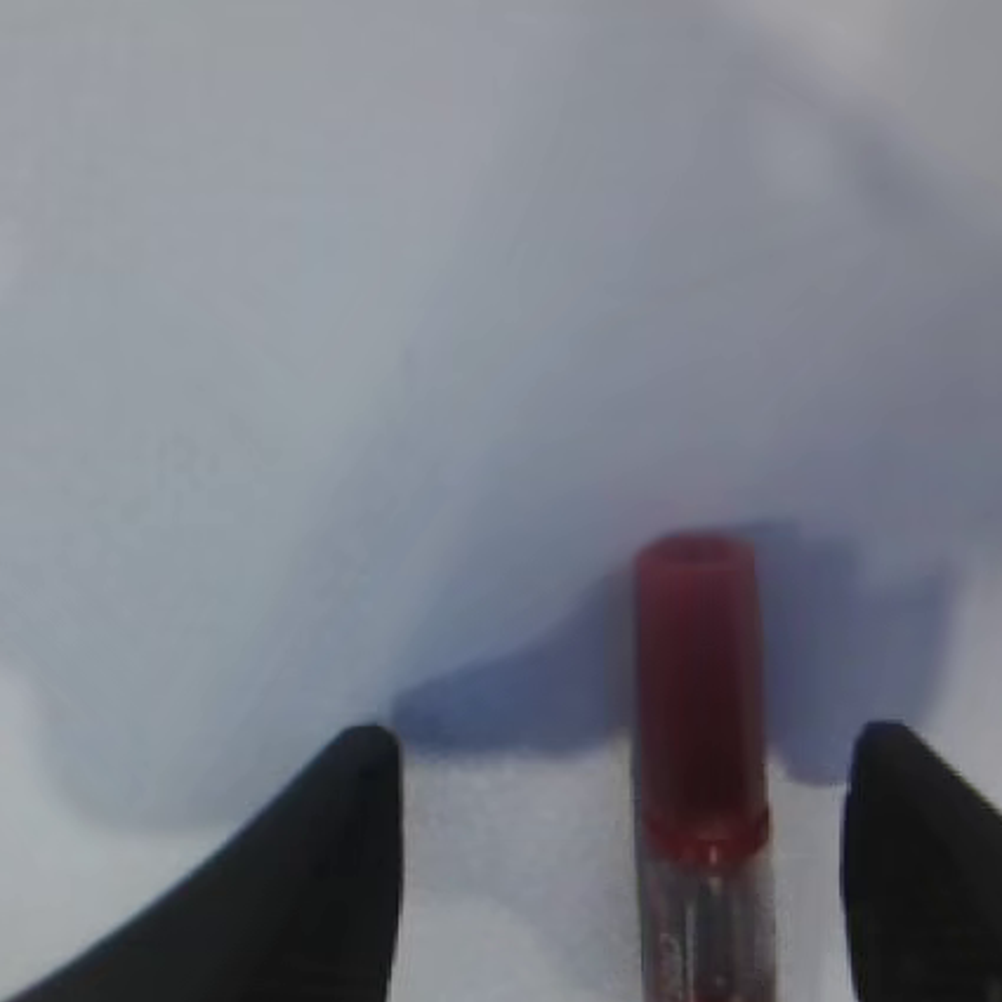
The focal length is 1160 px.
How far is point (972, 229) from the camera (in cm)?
11.9
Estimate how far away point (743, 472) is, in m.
0.122
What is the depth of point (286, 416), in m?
0.114
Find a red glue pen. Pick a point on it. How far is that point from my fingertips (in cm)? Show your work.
Where the fingertips would meet: at (626, 805), depth ~ 12.0 cm
Red glue pen: at (701, 743), depth ~ 11.9 cm
Ahead = object depth - fingertip depth = 11.9 - 12.0 = -0.1 cm
Right of the fingertips ~ 0.8 cm
Down from the fingertips ~ -0.7 cm
Total distance = sqrt(ahead**2 + right**2 + down**2) = sqrt((-0.1)**2 + 0.8**2 + (-0.7)**2) = 1.1 cm
